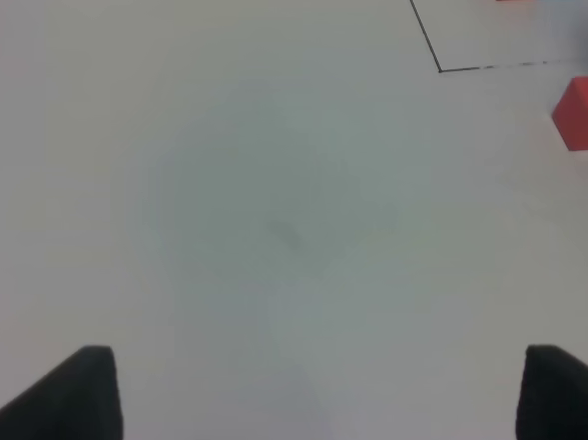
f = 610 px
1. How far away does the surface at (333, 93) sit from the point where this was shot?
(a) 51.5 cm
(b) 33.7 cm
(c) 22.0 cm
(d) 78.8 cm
a
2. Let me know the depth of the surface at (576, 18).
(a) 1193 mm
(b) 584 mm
b
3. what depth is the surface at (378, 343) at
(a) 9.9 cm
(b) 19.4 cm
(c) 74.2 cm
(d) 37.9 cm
d
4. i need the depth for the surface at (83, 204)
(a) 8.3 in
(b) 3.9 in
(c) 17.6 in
c
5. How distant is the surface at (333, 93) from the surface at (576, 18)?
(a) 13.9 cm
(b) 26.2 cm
b
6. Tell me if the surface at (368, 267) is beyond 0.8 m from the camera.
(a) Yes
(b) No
b
